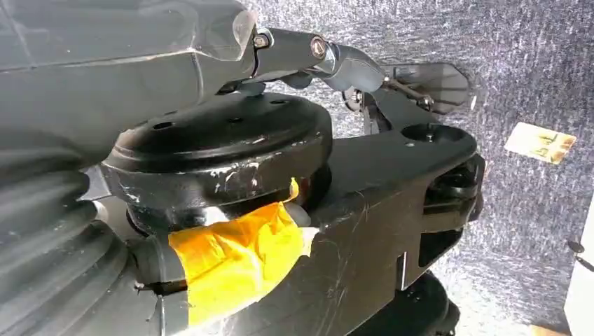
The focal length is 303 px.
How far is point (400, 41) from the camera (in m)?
0.58
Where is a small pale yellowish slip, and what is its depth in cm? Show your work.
Position in the image: (539, 142)
Opposite edges: (536, 158), (544, 128)
Span in the image = sqrt((544 - 536)^2 + (158 - 128)^2) = 31 px
Real span ≈ 5.8 cm
Depth = focal length * real span / span in the image = 303 * 5.8 / 31 = 56.7 cm
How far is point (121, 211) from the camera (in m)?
0.15
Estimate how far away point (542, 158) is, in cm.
57.0
